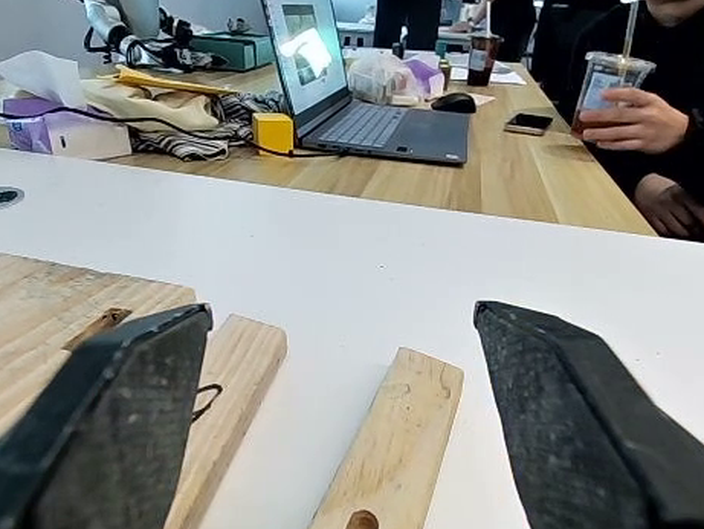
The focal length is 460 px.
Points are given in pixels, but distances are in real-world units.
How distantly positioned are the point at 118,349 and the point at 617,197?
66.3cm

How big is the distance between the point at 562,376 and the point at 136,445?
64 millimetres

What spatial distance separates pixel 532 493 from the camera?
0.248 ft

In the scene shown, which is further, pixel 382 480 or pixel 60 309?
pixel 60 309

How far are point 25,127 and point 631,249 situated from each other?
667mm

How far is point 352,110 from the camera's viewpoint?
0.907 meters

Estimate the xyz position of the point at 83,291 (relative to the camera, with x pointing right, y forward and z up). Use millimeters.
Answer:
(-151, 256, -15)

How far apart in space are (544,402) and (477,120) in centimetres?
93.1

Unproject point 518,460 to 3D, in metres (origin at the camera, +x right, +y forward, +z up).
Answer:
(0.030, 0.082, -0.035)

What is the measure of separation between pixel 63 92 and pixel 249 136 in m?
0.233

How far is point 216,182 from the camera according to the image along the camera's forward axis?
1.651 feet

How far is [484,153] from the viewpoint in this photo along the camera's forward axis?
73.2 cm

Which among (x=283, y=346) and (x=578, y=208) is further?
(x=578, y=208)

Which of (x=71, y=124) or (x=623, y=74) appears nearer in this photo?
(x=71, y=124)

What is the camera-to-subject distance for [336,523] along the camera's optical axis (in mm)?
153

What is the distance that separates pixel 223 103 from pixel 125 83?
142mm

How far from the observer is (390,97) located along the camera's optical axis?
1.017m

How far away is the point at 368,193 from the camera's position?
54.9 cm

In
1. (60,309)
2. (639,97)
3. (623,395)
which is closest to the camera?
(623,395)

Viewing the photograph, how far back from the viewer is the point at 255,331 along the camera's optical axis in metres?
0.248

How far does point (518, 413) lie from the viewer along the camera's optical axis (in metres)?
0.082

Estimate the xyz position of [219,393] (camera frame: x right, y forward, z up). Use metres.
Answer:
(-0.060, 0.204, -0.058)

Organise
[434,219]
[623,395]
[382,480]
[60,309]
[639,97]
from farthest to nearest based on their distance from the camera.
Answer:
[639,97], [434,219], [60,309], [382,480], [623,395]
